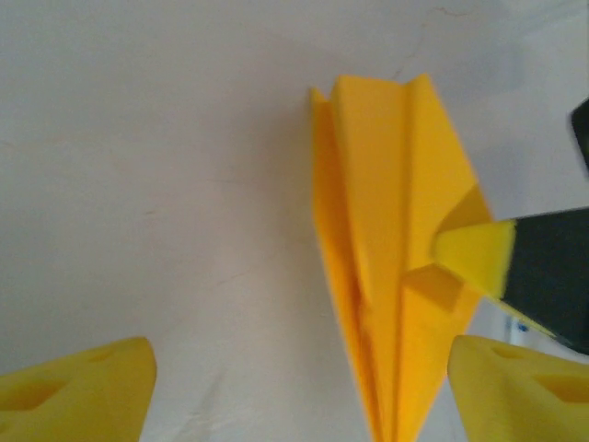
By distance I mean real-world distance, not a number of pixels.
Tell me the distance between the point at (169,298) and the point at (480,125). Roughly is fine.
~320 millimetres.

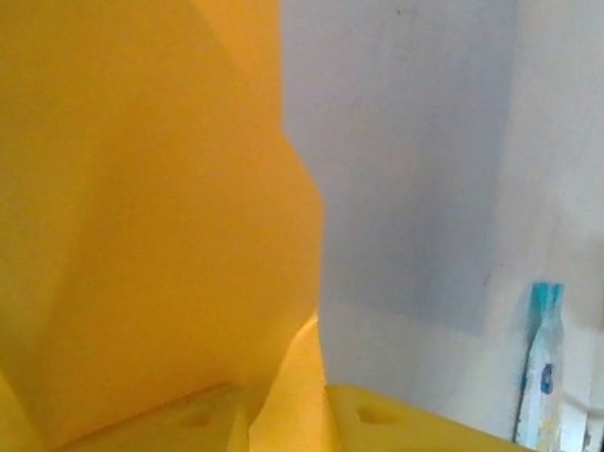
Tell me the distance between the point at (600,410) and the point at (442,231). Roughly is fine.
~578 millimetres.

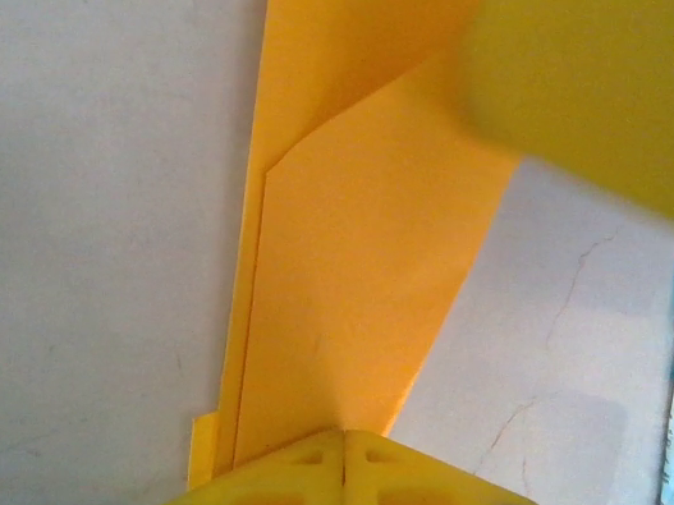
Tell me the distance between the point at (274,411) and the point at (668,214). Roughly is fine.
~61 millimetres.

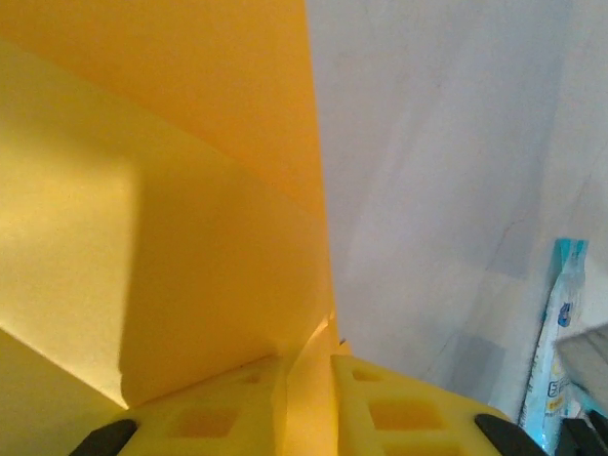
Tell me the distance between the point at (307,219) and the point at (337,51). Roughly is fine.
~38 millimetres.

